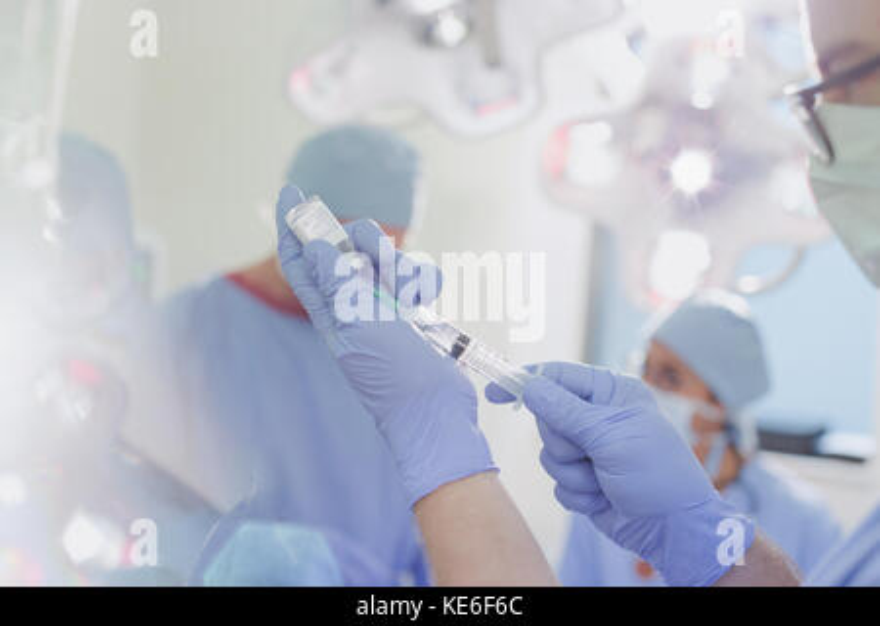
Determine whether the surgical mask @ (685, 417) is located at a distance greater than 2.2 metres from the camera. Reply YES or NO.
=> NO
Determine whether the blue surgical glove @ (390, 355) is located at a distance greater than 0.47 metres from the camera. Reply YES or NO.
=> YES
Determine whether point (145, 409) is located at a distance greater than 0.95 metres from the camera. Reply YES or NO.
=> YES
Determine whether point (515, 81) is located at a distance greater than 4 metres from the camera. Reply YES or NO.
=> NO
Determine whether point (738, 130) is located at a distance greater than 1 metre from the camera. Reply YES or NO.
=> YES
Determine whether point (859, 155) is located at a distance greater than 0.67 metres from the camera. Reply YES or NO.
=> YES
